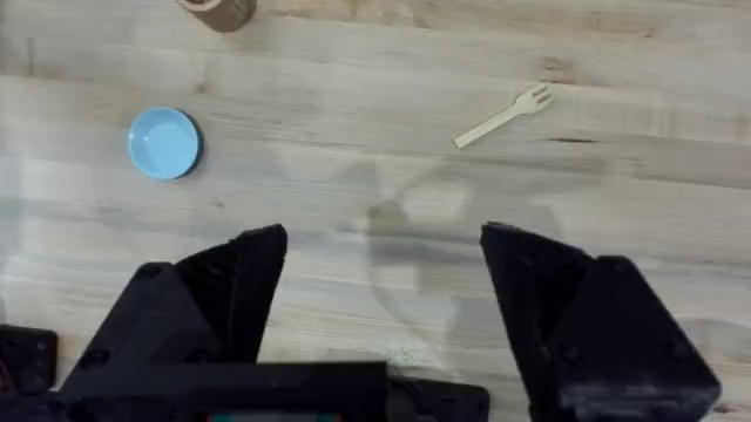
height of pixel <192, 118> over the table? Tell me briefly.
Pixel <192, 118> is 0 mm above the table.
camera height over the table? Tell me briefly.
The lens's height over the table is 469 mm.
